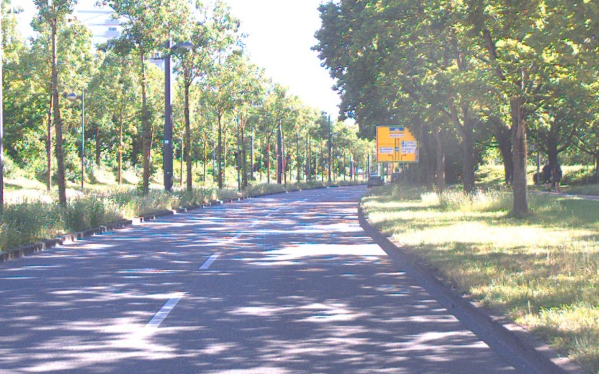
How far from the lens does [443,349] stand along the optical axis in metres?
8.61

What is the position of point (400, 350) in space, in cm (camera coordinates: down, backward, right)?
(131, -852, 85)

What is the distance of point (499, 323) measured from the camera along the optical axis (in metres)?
9.53

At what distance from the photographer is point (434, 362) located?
8076 millimetres

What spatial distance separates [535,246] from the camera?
17.4m

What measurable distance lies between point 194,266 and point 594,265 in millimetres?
6023

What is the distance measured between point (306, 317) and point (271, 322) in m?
0.60

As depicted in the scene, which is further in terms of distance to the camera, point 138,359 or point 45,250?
point 45,250

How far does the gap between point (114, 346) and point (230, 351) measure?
103 cm

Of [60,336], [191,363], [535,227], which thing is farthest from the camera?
[535,227]

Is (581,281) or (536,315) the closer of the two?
(536,315)

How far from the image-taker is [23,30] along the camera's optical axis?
152ft

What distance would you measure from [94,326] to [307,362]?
8.47 feet

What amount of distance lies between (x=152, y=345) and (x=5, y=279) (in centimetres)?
565

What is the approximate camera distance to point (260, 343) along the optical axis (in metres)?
8.84

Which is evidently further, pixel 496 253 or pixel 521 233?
pixel 521 233

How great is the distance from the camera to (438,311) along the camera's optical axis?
10.8 metres

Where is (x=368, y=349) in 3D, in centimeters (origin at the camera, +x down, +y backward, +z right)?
(132, -864, 60)

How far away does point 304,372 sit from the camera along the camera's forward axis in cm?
765

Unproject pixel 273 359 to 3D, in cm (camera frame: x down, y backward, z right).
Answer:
(134, -821, -21)

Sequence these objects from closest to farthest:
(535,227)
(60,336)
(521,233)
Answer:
(60,336) → (521,233) → (535,227)

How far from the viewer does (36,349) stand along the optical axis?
8.45m

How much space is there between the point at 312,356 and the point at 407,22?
17.6m
